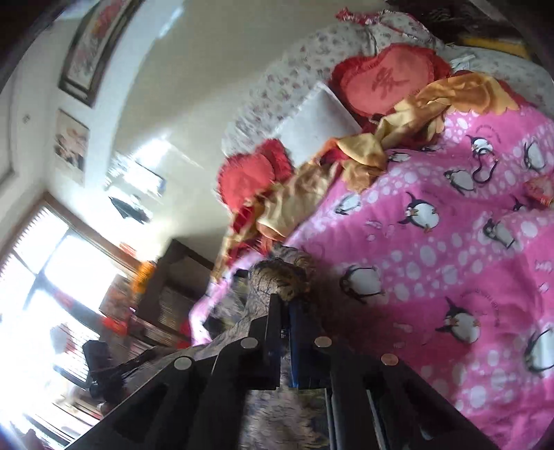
Input: Say the depth of the white pillow near <319, 128>. No need to be exact. Spell it out.
Output: Six hundred forty-eight millimetres
Input: Say the depth of the gold cloth near <415, 114>. No need to be exact. Spell it out.
Output: Two hundred eighty millimetres
Input: Say the depth of the blanket near <449, 242>. No need to be exact. Spell it out.
Output: One hundred eighty millimetres
Input: Say the depth of the surface at <226, 312>. No need to be exact. Spell it out.
Output: Four hundred seventy-two millimetres
Input: Say the depth of the surface at <216, 164>. No need to be exact. Spell it out.
Output: One thousand two hundred seventy-four millimetres
Input: Say the depth of the surface at <203, 142>. No need to be exact. Spell it out.
Output: One thousand one hundred seventy-three millimetres
Input: The surface at <453, 218> is how far from the camera? No need to be exact. Spell it out.
Output: One hundred eighty-one millimetres
Input: I'm wondering how far the gold cloth near <415, 114> is from the blanket near <449, 242>. No need to be exact. Spell it out.
Output: Two hundred sixty-eight millimetres
